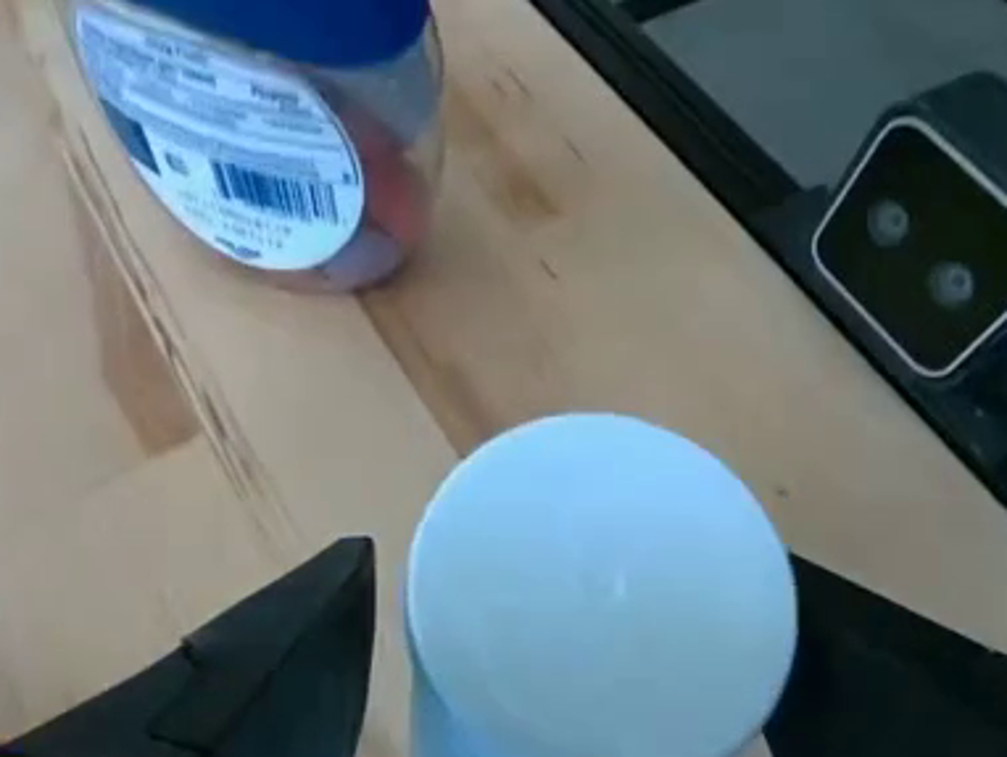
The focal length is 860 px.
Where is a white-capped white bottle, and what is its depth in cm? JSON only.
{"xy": [599, 610], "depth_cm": 8.1}
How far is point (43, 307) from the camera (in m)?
0.200
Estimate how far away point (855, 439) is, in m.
0.197
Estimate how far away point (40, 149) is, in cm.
22.3
